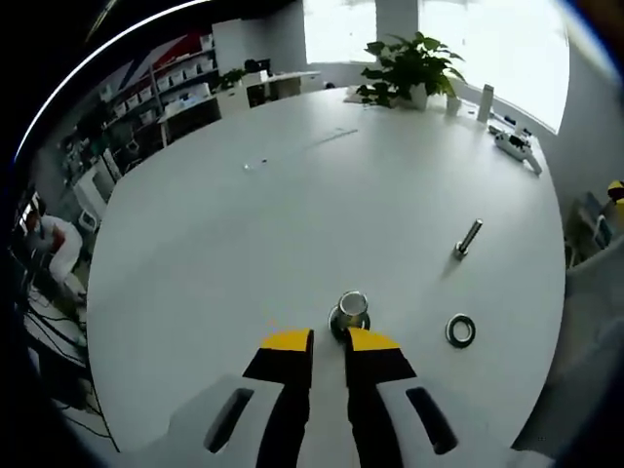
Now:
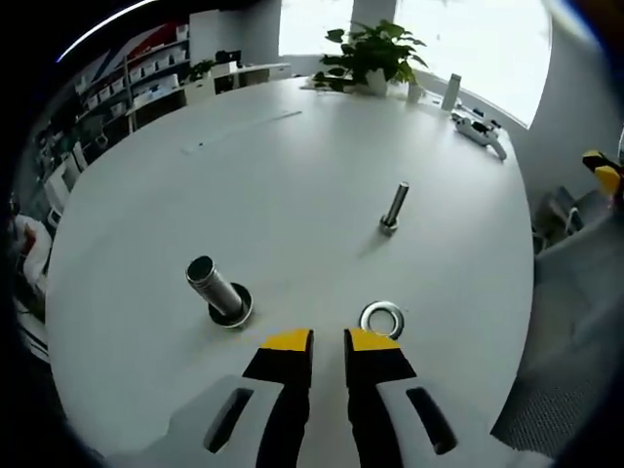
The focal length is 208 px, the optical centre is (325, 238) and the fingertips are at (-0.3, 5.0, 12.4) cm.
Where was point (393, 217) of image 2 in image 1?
[466, 245]
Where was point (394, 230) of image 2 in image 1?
[465, 255]
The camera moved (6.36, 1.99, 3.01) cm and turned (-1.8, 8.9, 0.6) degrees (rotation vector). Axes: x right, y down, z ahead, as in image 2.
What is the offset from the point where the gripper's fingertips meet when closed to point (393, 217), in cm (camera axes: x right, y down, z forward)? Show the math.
In image 1: (466, 245)
Lens distortion: too large to triangulate
Estimated depth ≈ 19.0 cm
Right of the camera ≈ 6.5 cm
Down from the camera ≈ -2.0 cm
Offset = (right, down, depth) − fingertips = (6.5, -2.0, 19.0) − (-0.3, 5.0, 12.4) = (6.8, -7.0, 6.6) cm
Between the fingers? no
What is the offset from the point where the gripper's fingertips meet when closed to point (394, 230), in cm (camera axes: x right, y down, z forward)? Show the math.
In image 1: (465, 255)
Lens distortion: too large to triangulate
Estimated depth ≈ 20.0 cm
Right of the camera ≈ 6.9 cm
Down from the camera ≈ -0.8 cm
Offset = (right, down, depth) − fingertips = (6.9, -0.8, 20.0) − (-0.3, 5.0, 12.4) = (7.2, -5.8, 7.6) cm
Between the fingers? no
